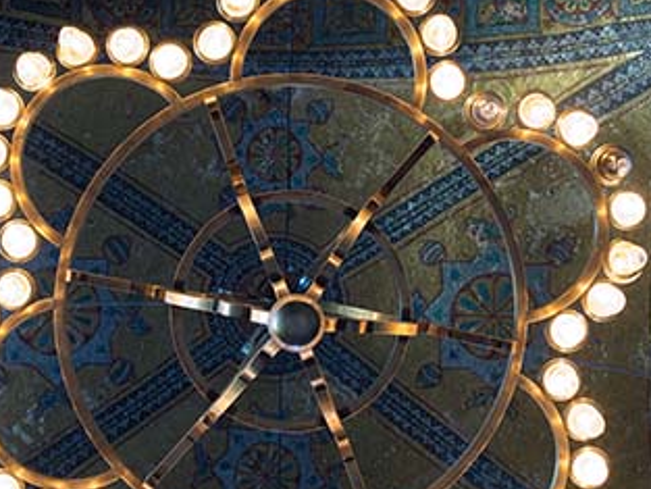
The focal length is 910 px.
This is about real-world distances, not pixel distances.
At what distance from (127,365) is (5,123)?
3656 mm

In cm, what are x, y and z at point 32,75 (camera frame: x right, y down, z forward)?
(-118, -67, 362)

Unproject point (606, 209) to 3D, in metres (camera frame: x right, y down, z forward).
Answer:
(1.10, -0.14, 3.67)

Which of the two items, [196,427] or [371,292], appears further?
[371,292]

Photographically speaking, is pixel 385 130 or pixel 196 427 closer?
pixel 196 427

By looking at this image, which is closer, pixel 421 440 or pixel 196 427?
pixel 196 427

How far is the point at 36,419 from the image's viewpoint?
6.74m

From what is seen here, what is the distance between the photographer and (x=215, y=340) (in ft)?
23.1

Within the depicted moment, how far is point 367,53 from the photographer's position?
22.2ft

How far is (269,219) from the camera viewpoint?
718cm

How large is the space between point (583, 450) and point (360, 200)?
3747mm

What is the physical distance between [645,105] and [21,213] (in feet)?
14.2

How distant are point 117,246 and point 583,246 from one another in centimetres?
351

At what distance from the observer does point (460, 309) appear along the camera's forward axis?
23.3 feet

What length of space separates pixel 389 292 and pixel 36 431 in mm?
2937

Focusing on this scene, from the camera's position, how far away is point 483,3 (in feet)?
21.4

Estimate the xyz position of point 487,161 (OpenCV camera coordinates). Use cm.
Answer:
(118, -61, 680)

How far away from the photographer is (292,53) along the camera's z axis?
6.86m

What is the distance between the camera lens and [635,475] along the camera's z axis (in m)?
6.66

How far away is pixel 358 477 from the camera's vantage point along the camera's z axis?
3637 millimetres

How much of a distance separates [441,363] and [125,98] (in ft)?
10.3
